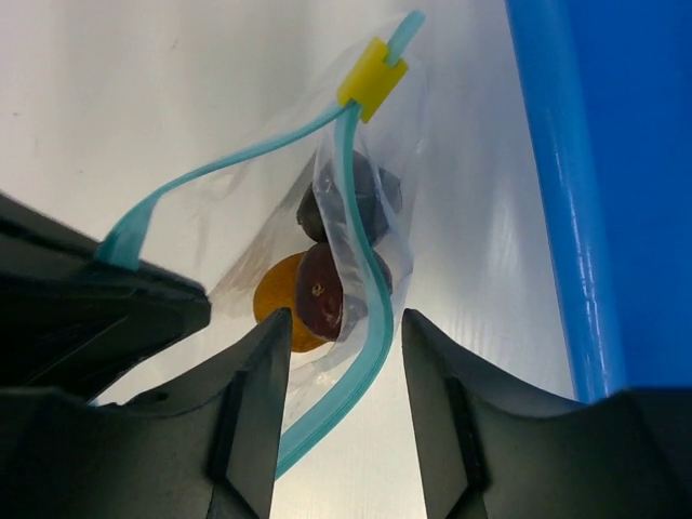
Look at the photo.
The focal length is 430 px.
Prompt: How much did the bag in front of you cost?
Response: I can't tell from a photo.

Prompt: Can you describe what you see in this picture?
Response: A clear plastic bag with a teal zip edge and a yellow slider holds some dark and orange rounded items on a pale surface, with black gripper fingers around it and something blue on the right.

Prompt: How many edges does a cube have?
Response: A cube has twelve edges.

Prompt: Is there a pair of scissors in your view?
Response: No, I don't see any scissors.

Prompt: Relative to the gripper, is the zip-top bag at pixel [398, 205] on the left?
Response: no

